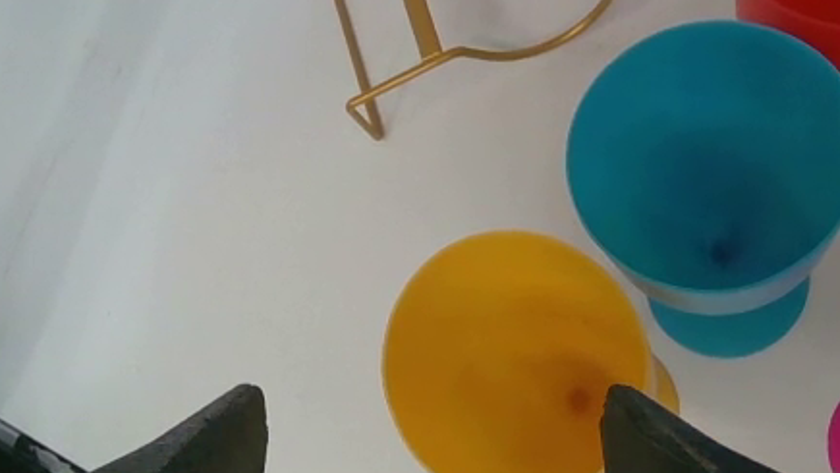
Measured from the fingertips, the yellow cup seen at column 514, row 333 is 5.5 inches away.
